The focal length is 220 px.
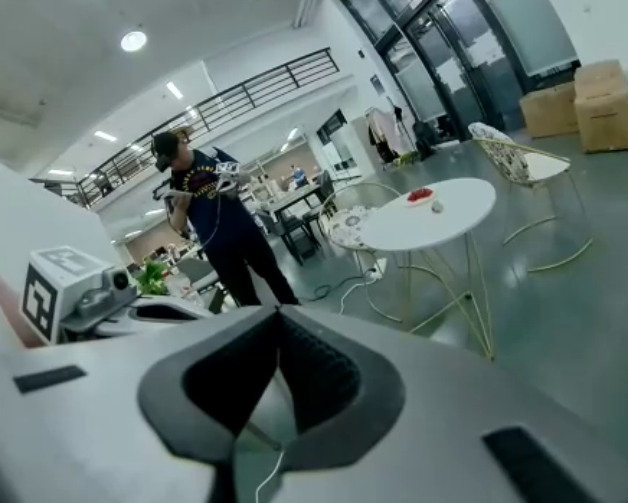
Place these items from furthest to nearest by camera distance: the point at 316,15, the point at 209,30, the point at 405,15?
the point at 316,15 > the point at 209,30 > the point at 405,15

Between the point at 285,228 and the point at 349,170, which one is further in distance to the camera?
the point at 349,170

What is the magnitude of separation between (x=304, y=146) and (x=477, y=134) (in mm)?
5521

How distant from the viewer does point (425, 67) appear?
121.64 inches

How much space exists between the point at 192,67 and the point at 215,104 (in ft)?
4.290

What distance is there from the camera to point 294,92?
14.275 feet

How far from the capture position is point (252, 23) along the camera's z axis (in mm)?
3307

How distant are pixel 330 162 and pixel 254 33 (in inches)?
162.32

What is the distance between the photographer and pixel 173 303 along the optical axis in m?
0.198

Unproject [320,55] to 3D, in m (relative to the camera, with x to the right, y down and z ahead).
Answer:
(0.336, -5.038, 4.290)

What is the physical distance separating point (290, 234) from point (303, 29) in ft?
18.877

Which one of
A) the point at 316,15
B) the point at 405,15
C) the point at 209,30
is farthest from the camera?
the point at 316,15

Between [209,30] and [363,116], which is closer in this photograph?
[209,30]

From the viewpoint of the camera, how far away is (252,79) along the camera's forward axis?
408.5 cm

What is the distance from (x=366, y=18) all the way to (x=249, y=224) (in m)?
5.519

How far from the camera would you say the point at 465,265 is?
1.298 metres

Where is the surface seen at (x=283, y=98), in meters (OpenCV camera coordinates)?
(-0.666, -3.608, 4.327)

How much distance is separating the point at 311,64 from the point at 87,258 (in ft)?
20.728

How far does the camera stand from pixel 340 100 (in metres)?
5.143

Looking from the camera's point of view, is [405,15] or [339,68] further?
[339,68]

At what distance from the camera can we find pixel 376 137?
476.9cm

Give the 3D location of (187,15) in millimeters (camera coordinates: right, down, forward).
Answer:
(-2451, -4688, 2312)

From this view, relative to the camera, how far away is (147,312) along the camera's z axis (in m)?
0.180
